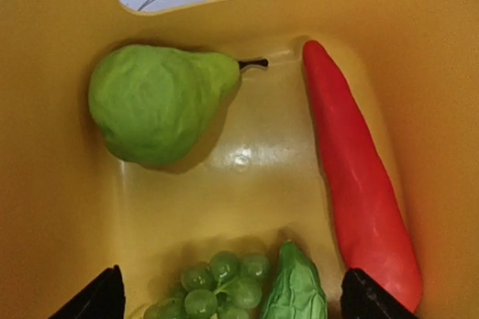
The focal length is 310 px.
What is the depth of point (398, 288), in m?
0.138
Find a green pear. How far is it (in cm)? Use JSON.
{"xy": [156, 98], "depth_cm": 14.2}
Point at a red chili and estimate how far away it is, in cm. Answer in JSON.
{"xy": [374, 243], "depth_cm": 14.4}
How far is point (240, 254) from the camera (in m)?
0.184
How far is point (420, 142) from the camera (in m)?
0.141
